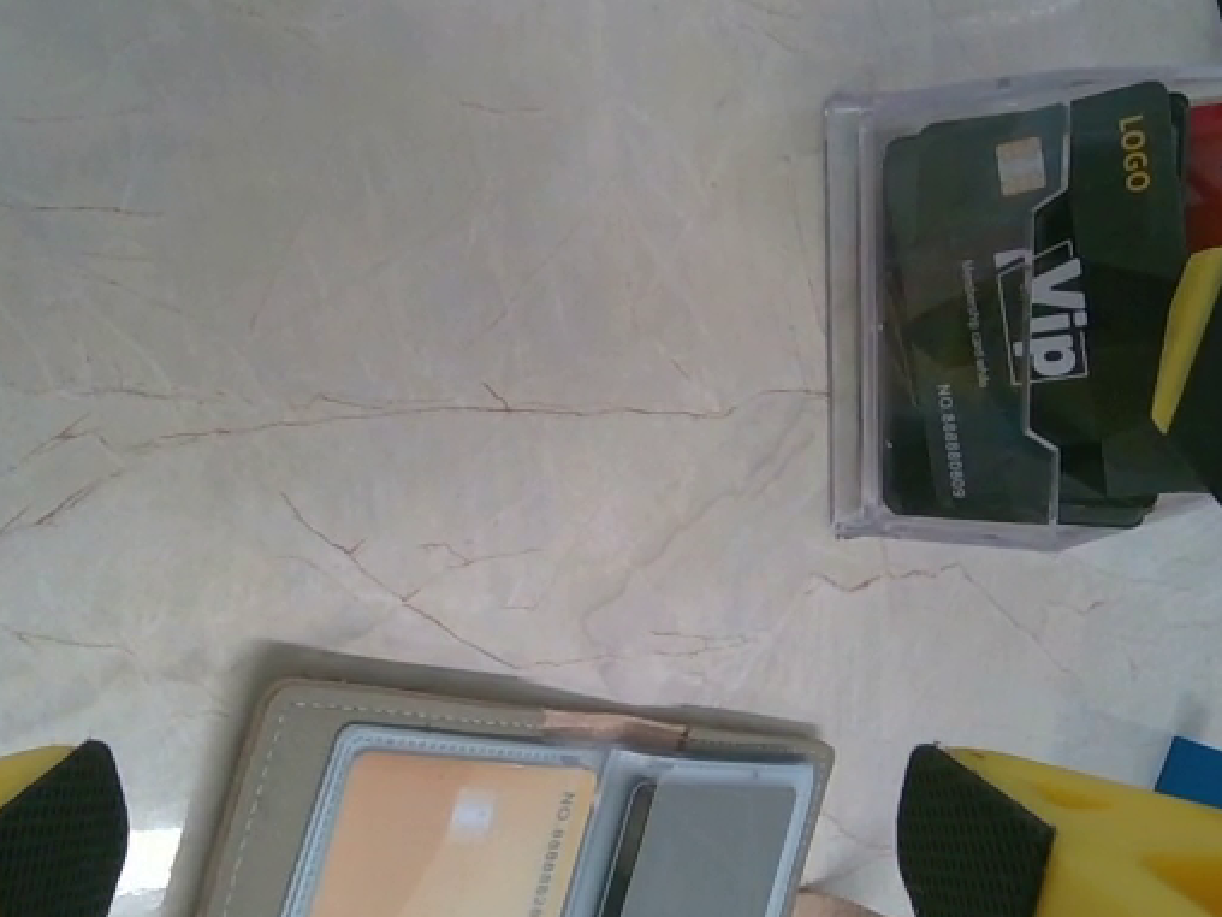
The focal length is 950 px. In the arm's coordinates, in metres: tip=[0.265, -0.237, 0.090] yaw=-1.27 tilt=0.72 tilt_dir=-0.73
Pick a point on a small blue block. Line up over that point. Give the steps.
Small blue block: pixel (1218, 781)
Where the gripper would land: (231, 623)
Error right in the picture ≈ 0.383 m
Error up in the picture ≈ -0.129 m
Picture right, in the arm's axes = (cos(yaw), sin(yaw)) = (cos(-1.27), sin(-1.27)) = (0.296, -0.955)
Picture up, in the arm's axes = (-sin(yaw), cos(yaw)) = (0.955, 0.296)
Move = error right × picture right + error up × picture up = 0.383 × (0.296, -0.955) + (-0.129) × (0.955, 0.296) = (-0.010, -0.404) m
New position = tip + move = (0.265, -0.237) + (-0.010, -0.404) = (0.255, -0.641) m
Length of the move = √((-0.010)² + (-0.404)²) = 0.404 m
Already lined up (within 0.02 m)? 0.404 ≥ 0.02, so no
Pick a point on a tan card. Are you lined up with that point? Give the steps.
Tan card: pixel (443, 896)
Where the gripper would land: (231, 623)
Error right in the picture ≈ 0.034 m
Error up in the picture ≈ -0.055 m
Picture right, in the arm's axes = (cos(yaw), sin(yaw)) = (cos(-1.27), sin(-1.27)) = (0.296, -0.955)
Picture up, in the arm's axes = (-sin(yaw), cos(yaw)) = (0.955, 0.296)
Move = error right × picture right + error up × picture up = 0.034 × (0.296, -0.955) + (-0.055) × (0.955, 0.296) = (-0.042, -0.049) m
New position = tip + move = (0.265, -0.237) + (-0.042, -0.049) = (0.223, -0.286) m
Length of the move = √((-0.042)² + (-0.049)²) = 0.065 m
Lined up (within 0.02 m)? 0.065 ≥ 0.02, so no
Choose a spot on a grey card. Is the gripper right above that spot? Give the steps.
Grey card: pixel (710, 896)
Where the gripper would land: (231, 623)
Error right in the picture ≈ 0.102 m
Error up in the picture ≈ -0.079 m
Picture right, in the arm's axes = (cos(yaw), sin(yaw)) = (cos(-1.27), sin(-1.27)) = (0.296, -0.955)
Picture up, in the arm's axes = (-sin(yaw), cos(yaw)) = (0.955, 0.296)
Move = error right × picture right + error up × picture up = 0.102 × (0.296, -0.955) + (-0.079) × (0.955, 0.296) = (-0.045, -0.121) m
New position = tip + move = (0.265, -0.237) + (-0.045, -0.121) = (0.220, -0.358) m
Length of the move = √((-0.045)² + (-0.121)²) = 0.129 m
Lined up (within 0.02 m)? 0.129 ≥ 0.02, so no
